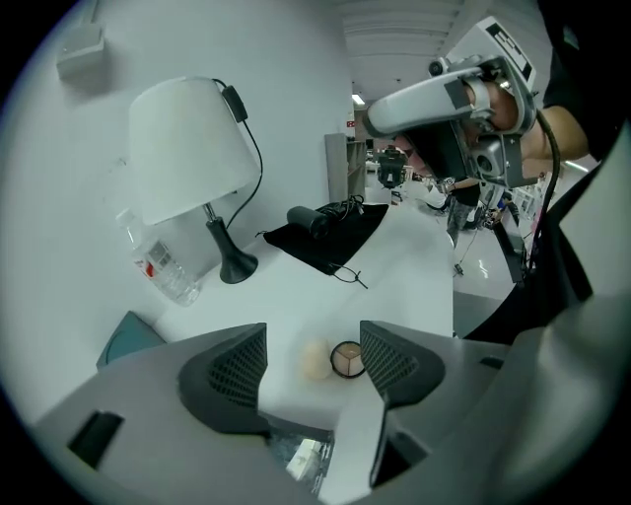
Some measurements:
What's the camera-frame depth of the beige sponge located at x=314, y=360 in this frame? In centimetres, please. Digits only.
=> 16.1
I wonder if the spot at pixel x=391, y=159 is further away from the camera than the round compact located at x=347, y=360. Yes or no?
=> Yes
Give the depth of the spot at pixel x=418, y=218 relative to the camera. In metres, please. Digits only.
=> 0.448
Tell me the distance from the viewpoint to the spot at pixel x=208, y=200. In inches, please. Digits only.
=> 5.9
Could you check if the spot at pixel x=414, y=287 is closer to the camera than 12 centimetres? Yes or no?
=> No
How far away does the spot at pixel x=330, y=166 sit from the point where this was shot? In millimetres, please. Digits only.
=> 917
